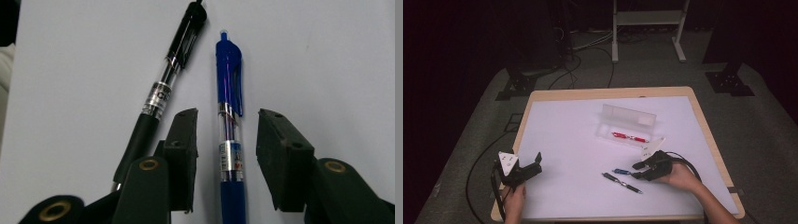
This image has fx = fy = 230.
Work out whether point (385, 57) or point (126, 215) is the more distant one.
Point (385, 57)

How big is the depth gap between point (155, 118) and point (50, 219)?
Approx. 7.8 cm

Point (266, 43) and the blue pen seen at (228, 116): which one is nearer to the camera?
The blue pen seen at (228, 116)

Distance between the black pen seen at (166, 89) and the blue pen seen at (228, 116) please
Approx. 4.0 cm

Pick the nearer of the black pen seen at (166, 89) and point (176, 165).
Point (176, 165)

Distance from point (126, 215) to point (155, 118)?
Approx. 8.2 cm

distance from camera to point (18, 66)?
Approx. 16.2 cm

